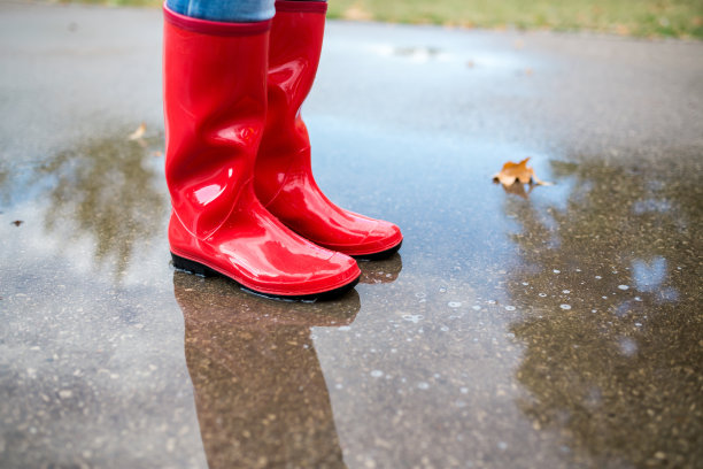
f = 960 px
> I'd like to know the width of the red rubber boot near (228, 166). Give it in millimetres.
116mm
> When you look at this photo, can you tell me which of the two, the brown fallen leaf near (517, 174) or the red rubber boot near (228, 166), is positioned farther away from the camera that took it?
the brown fallen leaf
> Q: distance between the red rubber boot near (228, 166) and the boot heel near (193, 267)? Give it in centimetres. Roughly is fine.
16cm
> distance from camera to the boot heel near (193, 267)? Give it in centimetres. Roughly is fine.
130cm
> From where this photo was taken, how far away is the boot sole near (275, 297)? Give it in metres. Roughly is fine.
1.24m
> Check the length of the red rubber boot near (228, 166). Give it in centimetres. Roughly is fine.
37cm
